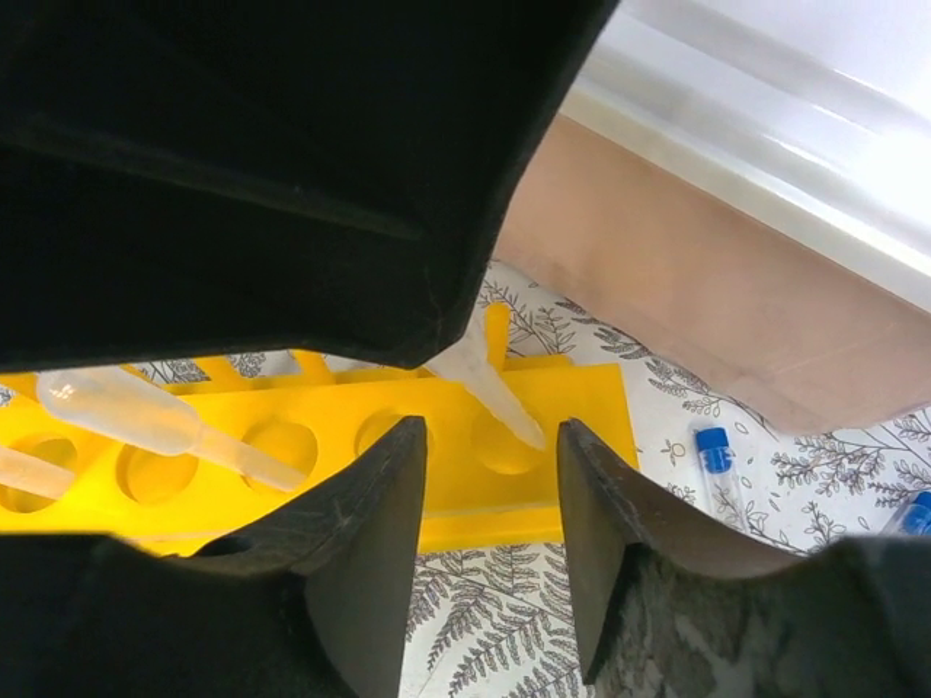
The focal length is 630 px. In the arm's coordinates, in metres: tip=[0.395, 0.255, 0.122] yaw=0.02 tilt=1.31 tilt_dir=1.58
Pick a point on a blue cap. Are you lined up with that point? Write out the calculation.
Blue cap: pixel (707, 436)
Going straight down, the gripper lands at: (489, 433)
Offset right in the image ≈ 0.094 m
Offset up in the image ≈ 0.033 m
Image right, in the arm's axes = (cos(yaw), sin(yaw)) = (cos(0.02), sin(0.02)) = (1.000, 0.020)
Image up, in the arm's axes = (-sin(yaw), cos(yaw)) = (-0.020, 1.000)
Move = offset right × image right + offset up × image up = 0.094 × (1.000, 0.020) + 0.033 × (-0.020, 1.000) = (0.093, 0.035) m
Target = tip + move = (0.395, 0.255) + (0.093, 0.035) = (0.488, 0.290) m
Distance to move = √(0.093² + 0.035²) = 0.099 m
Lined up (within 0.02 m)? 0.099 ≥ 0.02, so no
